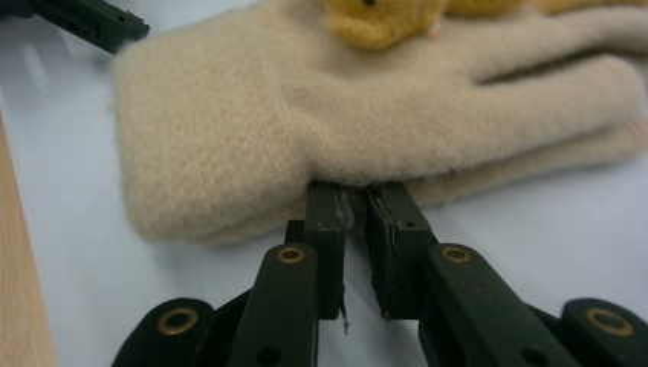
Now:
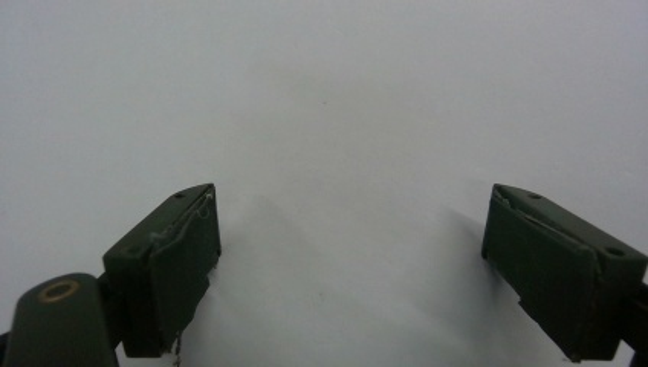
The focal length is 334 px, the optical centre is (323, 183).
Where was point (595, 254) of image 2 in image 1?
on the gripper
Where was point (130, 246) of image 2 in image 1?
on the gripper
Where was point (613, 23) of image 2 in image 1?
out of view
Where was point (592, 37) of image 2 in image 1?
out of view
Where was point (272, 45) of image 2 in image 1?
out of view
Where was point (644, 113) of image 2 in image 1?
out of view
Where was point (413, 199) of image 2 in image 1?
out of view
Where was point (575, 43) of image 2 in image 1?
out of view
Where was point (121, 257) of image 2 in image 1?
on the gripper
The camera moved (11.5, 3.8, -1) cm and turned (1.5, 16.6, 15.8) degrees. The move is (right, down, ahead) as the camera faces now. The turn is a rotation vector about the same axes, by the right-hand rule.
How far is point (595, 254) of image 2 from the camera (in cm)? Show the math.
In image 1: it moves with the camera, so can't triangulate
Depth by eye: about 5.9 cm
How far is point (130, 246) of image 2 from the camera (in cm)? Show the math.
In image 1: it moves with the camera, so can't triangulate
Depth by eye: about 5.9 cm
